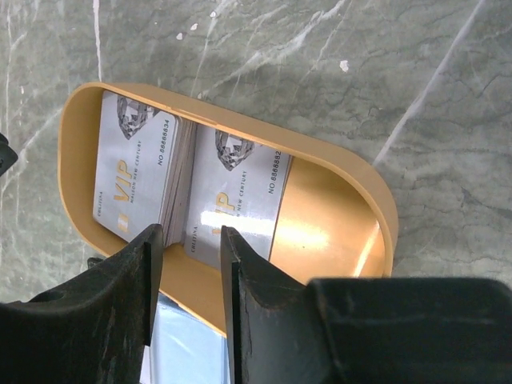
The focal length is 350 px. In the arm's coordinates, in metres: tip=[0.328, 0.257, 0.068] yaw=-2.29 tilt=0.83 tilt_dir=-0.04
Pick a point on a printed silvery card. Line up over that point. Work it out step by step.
Printed silvery card: pixel (239, 167)
Where the gripper would land: (247, 205)
Gap right in the image ≈ -0.005 m
Gap up in the image ≈ 0.021 m
Image right, in the arm's axes = (cos(yaw), sin(yaw)) = (cos(-2.29), sin(-2.29)) = (-0.659, -0.752)
Image up, in the arm's axes = (-sin(yaw), cos(yaw)) = (0.752, -0.659)
Move = gap right * image right + gap up * image up = -0.005 * (-0.659, -0.752) + 0.021 * (0.752, -0.659) = (0.019, -0.010) m
Target = tip + move = (0.328, 0.257) + (0.019, -0.010) = (0.347, 0.247) m
Distance to move = sqrt(0.019^2 + (-0.010)^2) = 0.021 m
Lined up before moving (within 0.02 m)? 0.021 >= 0.02, so no
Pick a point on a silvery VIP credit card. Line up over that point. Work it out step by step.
Silvery VIP credit card: pixel (138, 128)
Where the gripper would land: (247, 205)
Gap right in the image ≈ -0.054 m
Gap up in the image ≈ 0.040 m
Image right, in the arm's axes = (cos(yaw), sin(yaw)) = (cos(-2.29), sin(-2.29)) = (-0.659, -0.752)
Image up, in the arm's axes = (-sin(yaw), cos(yaw)) = (0.752, -0.659)
Move = gap right * image right + gap up * image up = -0.054 * (-0.659, -0.752) + 0.040 * (0.752, -0.659) = (0.066, 0.014) m
Target = tip + move = (0.328, 0.257) + (0.066, 0.014) = (0.394, 0.271) m
Distance to move = sqrt(0.066^2 + 0.014^2) = 0.067 m
Lined up before moving (within 0.02 m)? 0.067 >= 0.02, so no
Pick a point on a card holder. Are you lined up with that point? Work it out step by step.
Card holder: pixel (336, 234)
Where the gripper would land: (247, 205)
Gap right in the image ≈ 0.047 m
Gap up in the image ≈ -0.007 m
Image right, in the arm's axes = (cos(yaw), sin(yaw)) = (cos(-2.29), sin(-2.29)) = (-0.659, -0.752)
Image up, in the arm's axes = (-sin(yaw), cos(yaw)) = (0.752, -0.659)
Move = gap right * image right + gap up * image up = 0.047 * (-0.659, -0.752) + (-0.007) * (0.752, -0.659) = (-0.036, -0.031) m
Target = tip + move = (0.328, 0.257) + (-0.036, -0.031) = (0.292, 0.226) m
Distance to move = sqrt((-0.036)^2 + (-0.031)^2) = 0.048 m
Lined up (within 0.02 m)? 0.048 >= 0.02, so no
